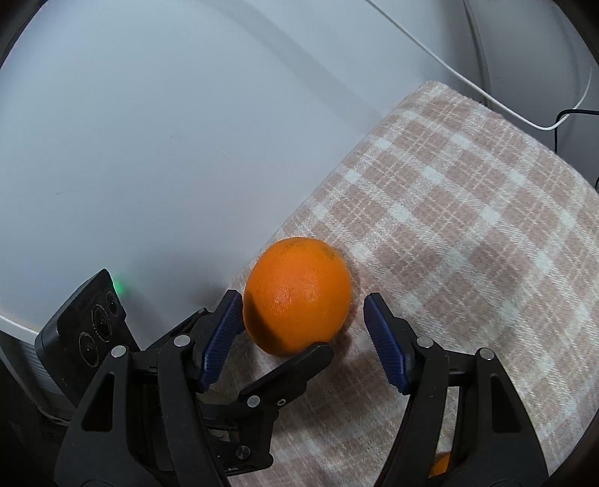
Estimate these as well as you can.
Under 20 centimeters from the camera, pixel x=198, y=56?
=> Yes.
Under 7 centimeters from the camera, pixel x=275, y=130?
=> No.
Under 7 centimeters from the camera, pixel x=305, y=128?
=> No.
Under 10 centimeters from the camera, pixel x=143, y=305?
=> No.
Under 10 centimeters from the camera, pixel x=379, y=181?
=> No.
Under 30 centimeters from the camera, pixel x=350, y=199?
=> Yes.
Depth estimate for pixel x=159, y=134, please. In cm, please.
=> 11.1
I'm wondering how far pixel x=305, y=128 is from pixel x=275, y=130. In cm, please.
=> 2.4
